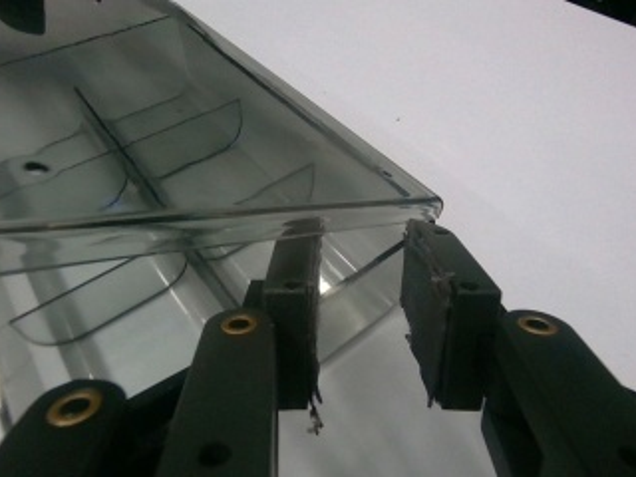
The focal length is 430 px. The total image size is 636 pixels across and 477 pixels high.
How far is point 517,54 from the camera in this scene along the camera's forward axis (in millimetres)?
297

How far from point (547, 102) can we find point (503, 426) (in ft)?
0.80

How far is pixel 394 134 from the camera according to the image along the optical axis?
236 millimetres

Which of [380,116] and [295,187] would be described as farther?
[380,116]

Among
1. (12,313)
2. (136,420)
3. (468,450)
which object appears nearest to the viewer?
(136,420)

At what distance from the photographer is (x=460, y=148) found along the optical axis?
230 mm

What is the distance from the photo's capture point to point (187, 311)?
163mm

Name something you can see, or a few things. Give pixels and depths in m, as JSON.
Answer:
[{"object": "box", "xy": [96, 128], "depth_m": 0.228}]

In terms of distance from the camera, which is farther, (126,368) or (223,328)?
(126,368)

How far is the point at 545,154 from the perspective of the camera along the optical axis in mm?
228

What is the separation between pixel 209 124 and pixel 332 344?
144 millimetres

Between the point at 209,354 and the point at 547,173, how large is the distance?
0.21m

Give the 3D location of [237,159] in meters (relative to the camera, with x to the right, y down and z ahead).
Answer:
(-0.041, -0.040, 0.218)

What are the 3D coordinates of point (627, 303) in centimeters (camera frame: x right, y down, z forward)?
(12.3, 2.6, 17.0)

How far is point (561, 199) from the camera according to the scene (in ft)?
0.68

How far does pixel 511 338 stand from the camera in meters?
0.07

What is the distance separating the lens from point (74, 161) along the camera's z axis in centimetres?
21.5

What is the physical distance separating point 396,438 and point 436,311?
75 millimetres
